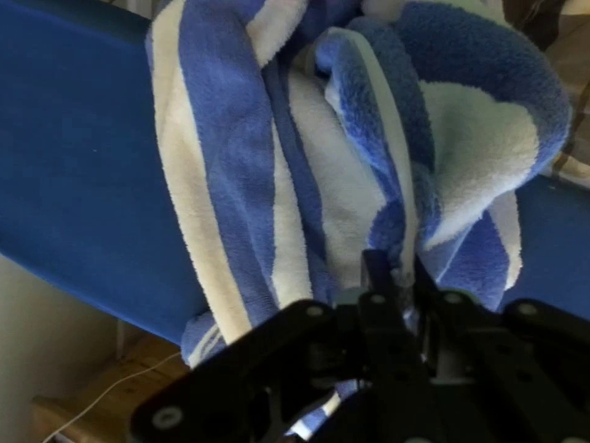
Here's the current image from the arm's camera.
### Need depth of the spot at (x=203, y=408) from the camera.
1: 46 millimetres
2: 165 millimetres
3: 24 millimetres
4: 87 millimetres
4

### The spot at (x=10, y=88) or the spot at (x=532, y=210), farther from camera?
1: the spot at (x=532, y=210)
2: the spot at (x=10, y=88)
2

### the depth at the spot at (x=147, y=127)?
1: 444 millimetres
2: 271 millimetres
1

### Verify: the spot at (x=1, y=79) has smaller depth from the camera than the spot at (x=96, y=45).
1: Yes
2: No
2

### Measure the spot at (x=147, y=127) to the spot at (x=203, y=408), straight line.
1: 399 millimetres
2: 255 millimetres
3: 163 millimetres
1

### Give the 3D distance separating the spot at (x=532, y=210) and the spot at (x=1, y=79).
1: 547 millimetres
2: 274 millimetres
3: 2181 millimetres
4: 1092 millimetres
1

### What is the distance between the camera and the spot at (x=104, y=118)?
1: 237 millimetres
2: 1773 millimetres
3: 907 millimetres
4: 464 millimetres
4

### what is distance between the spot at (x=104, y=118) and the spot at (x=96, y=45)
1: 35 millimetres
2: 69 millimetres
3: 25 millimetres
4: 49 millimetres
2

